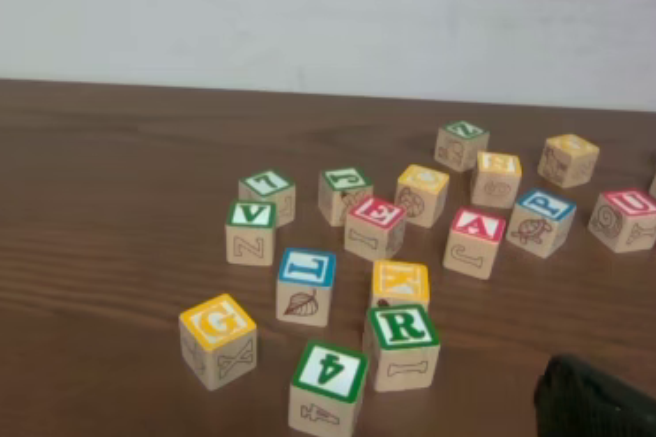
Operator: Am I, at my fingertips, closer than 21 inches to the yellow-faced cube at (572, 154)?
Robot: yes
